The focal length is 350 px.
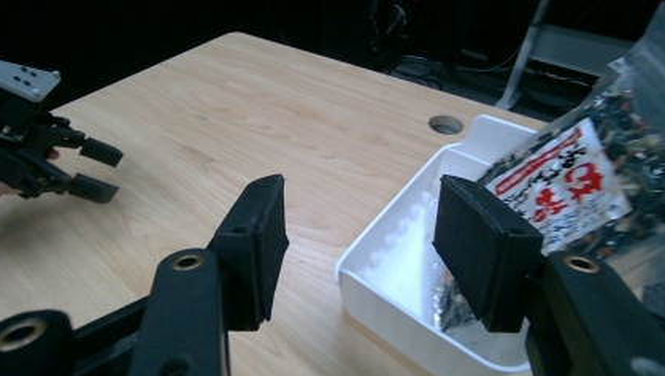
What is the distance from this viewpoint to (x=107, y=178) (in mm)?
437

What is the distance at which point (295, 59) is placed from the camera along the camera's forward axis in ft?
2.160

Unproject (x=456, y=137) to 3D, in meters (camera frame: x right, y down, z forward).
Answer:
(0.171, -0.070, 0.477)

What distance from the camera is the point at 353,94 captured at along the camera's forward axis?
0.563 meters

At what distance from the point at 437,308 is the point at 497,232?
0.800 ft

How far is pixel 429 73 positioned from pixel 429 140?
156.9 centimetres

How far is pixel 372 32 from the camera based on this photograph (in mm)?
1772

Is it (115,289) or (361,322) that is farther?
(115,289)

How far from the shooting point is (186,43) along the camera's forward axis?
1.351 m

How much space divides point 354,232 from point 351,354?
12.4cm

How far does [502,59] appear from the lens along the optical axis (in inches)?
71.95

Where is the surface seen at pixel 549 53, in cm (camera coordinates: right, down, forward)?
(90.9, -56.4, 143.6)

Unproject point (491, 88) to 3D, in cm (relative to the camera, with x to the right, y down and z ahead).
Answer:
(81.4, -51.3, 176.5)

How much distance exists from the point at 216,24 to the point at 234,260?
62.76 inches

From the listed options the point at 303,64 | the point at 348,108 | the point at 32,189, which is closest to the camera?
the point at 32,189

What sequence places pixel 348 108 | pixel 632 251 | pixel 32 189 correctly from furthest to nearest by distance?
pixel 348 108 → pixel 32 189 → pixel 632 251

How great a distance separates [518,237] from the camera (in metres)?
0.074

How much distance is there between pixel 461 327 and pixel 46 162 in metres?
0.392

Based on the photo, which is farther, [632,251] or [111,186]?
[111,186]

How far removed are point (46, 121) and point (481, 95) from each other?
1.751 meters

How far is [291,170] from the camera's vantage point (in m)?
0.436

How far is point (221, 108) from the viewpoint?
21.50 inches

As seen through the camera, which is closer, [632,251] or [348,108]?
[632,251]
